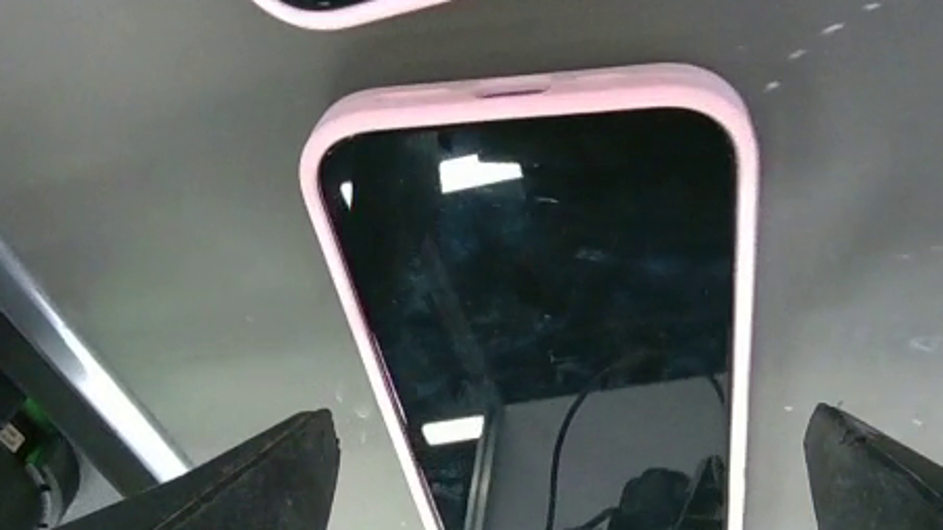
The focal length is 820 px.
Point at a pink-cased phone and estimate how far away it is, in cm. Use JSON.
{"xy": [649, 86], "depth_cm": 12.2}
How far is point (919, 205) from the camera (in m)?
0.144
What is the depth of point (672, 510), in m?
0.188
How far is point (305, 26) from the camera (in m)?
0.119
